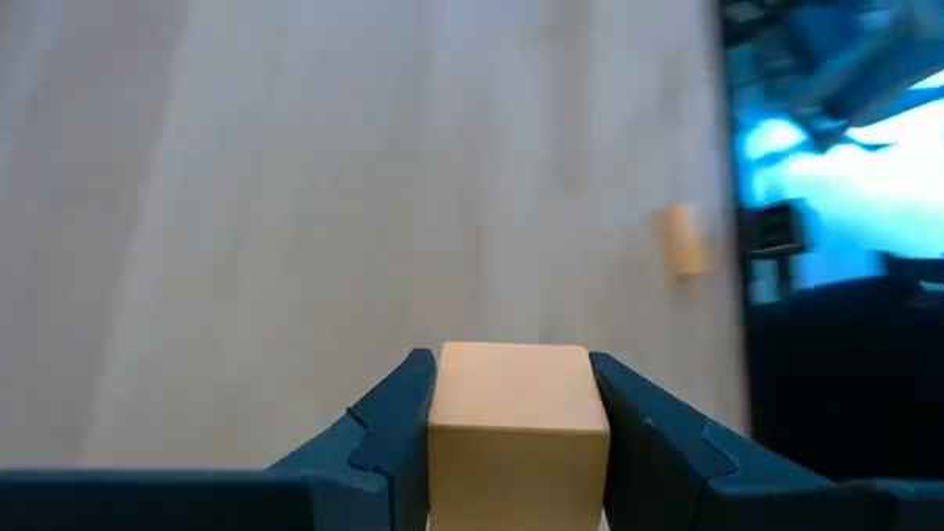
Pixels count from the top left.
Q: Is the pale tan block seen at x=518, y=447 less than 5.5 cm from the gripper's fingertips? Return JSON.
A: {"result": true}
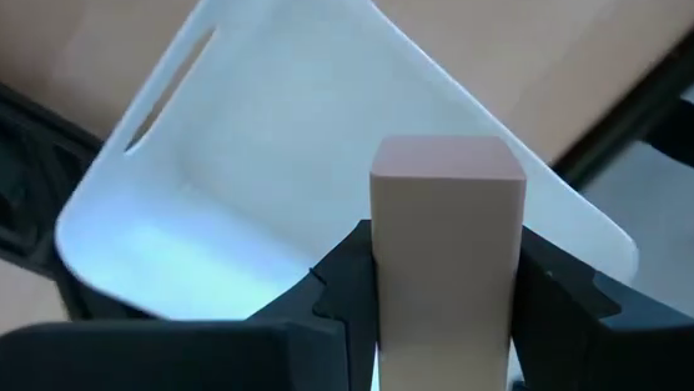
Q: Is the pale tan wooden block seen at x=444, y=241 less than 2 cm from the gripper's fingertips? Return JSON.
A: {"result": false}
